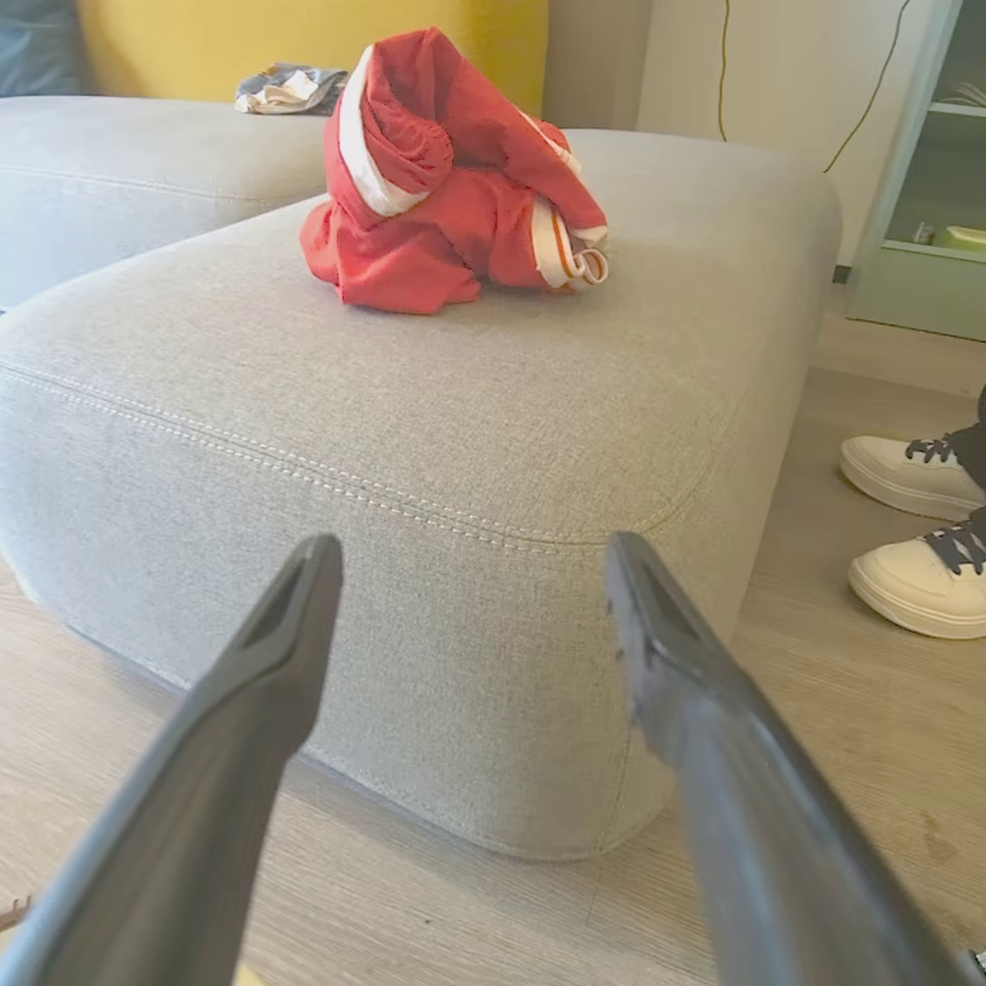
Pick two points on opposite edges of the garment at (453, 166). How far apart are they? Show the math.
Physical size ≈ 14.5 cm
Endpoints: (328, 188), (567, 147)
Size in the image = √((567 − 328)² + (188 − 147)²) = 242 px
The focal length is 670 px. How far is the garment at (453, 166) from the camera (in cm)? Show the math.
Depth = focal length × physical size ÷ size in the image = 670 × 14.5 ÷ 242 = 40.1 cm
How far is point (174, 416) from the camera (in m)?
0.385
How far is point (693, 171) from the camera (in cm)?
82.9
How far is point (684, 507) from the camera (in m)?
0.347
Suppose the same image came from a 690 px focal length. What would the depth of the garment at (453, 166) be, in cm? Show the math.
Depth = focal length × physical size ÷ size in the image = 690 × 14.5 ÷ 242 = 41.3 cm
